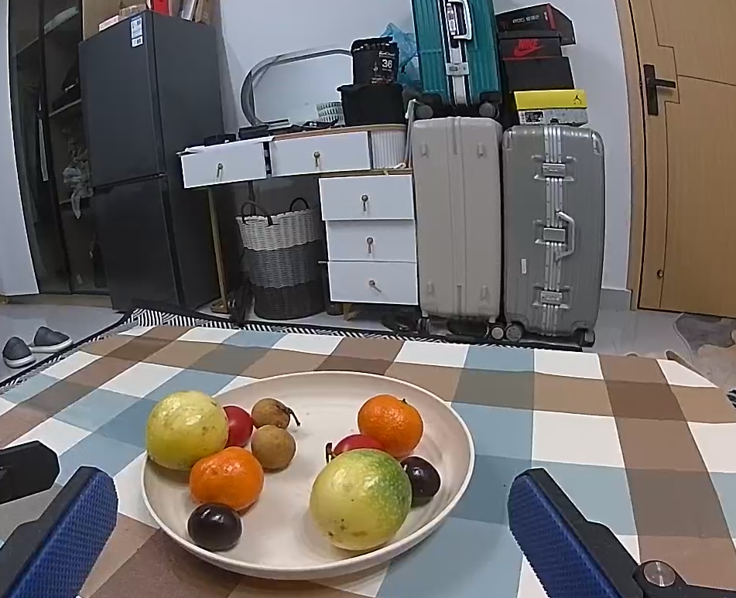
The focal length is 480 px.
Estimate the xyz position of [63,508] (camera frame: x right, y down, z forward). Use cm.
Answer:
(-6.3, 4.3, 7.6)

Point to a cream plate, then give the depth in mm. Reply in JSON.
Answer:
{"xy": [453, 427], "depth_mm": 288}

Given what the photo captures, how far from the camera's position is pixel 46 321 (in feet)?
7.145

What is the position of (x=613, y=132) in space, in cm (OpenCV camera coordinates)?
(104.9, -71.6, 173.5)

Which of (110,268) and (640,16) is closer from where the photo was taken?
(640,16)

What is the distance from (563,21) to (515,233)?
88.0cm

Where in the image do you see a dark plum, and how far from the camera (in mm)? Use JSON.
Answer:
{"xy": [215, 525], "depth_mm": 204}

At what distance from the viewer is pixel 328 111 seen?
1.865 m

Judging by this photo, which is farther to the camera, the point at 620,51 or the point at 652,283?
the point at 652,283

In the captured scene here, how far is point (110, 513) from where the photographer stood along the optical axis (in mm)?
94

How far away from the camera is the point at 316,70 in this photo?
79.02 inches

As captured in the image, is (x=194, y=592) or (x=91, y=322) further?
(x=91, y=322)

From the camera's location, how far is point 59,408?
0.369m

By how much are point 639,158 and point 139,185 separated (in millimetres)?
2196

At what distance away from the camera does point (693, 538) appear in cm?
19.4

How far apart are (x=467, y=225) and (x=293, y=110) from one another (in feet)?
3.483

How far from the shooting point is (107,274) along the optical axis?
2175 millimetres

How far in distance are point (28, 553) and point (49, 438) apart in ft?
1.095

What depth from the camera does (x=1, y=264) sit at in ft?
8.450
